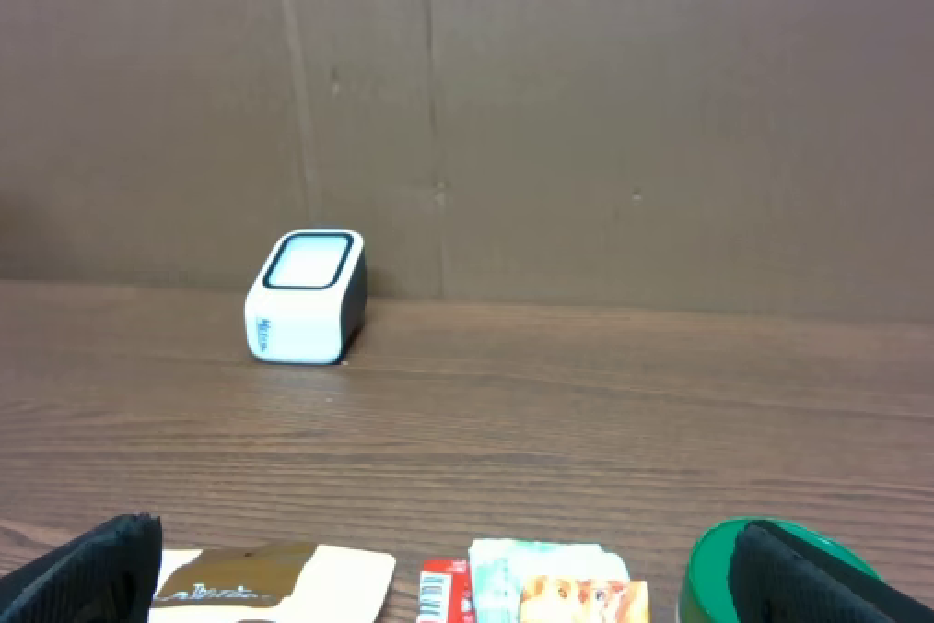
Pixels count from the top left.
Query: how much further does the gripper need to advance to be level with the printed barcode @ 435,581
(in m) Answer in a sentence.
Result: The axial distance from the jaws to the printed barcode @ 435,581 is 0.152 m.
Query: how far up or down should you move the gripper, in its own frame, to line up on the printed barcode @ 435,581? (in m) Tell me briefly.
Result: Move the gripper 0.172 m down.
